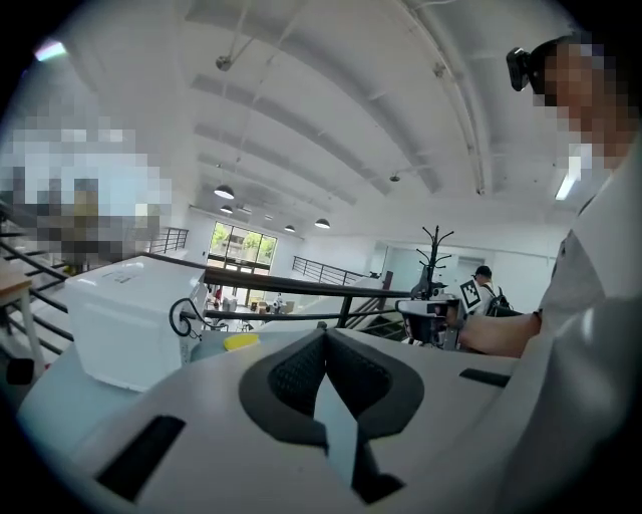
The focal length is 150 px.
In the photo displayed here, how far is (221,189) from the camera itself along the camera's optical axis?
295.0 cm

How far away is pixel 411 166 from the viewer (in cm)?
258.7

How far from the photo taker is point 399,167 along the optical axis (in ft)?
9.912

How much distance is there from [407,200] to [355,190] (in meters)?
1.663

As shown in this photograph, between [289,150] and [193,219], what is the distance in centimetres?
528.9

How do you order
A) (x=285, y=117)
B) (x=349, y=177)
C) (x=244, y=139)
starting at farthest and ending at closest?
(x=349, y=177)
(x=244, y=139)
(x=285, y=117)

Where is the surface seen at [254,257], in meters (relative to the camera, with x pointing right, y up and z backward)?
(-3.222, -0.092, -6.757)

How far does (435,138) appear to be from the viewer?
181.2 centimetres

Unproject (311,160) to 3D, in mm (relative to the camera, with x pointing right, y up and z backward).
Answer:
(-306, 2543, -3644)

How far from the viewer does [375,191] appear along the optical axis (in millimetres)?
4311

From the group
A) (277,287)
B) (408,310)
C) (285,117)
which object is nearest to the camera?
(408,310)

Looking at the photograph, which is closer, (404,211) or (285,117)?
(285,117)

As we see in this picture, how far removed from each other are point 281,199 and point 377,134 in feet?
15.449

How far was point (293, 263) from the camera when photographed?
7.007m

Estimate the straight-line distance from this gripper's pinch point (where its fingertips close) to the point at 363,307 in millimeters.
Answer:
3765

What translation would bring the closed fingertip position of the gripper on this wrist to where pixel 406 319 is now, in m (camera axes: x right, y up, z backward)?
(0.178, -0.089, -0.187)

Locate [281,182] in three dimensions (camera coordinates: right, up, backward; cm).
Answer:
(-143.8, 254.1, -485.4)

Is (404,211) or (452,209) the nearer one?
(452,209)

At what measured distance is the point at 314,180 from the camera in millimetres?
4438

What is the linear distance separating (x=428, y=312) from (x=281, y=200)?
674.1 cm

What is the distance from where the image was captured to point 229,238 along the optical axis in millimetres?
6273

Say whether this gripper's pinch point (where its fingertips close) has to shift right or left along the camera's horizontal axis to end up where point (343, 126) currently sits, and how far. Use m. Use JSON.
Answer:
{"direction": "right", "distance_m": 0.377}

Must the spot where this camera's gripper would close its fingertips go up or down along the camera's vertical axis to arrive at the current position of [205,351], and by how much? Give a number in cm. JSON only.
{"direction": "down", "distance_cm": 28.0}

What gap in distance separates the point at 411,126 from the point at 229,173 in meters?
5.293

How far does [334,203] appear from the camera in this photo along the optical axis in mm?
5694

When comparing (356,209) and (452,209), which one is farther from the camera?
(356,209)

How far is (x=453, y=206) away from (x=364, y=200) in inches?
113.48
